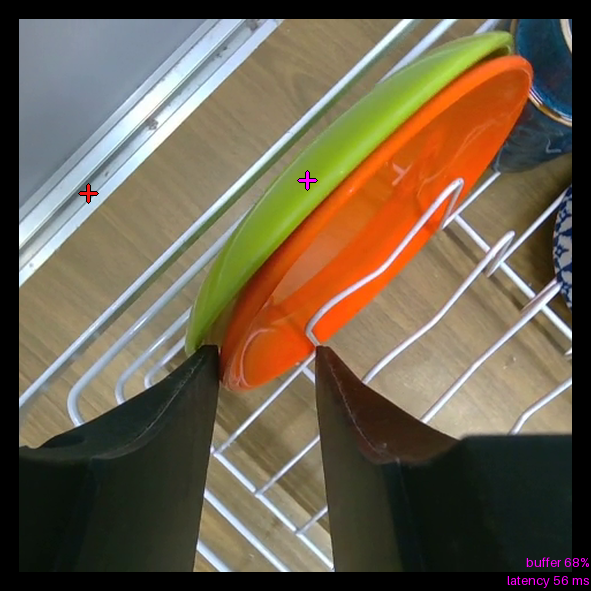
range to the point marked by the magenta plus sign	0.10 m
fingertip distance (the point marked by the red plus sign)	0.18 m
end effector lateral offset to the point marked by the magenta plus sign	0.01 m right
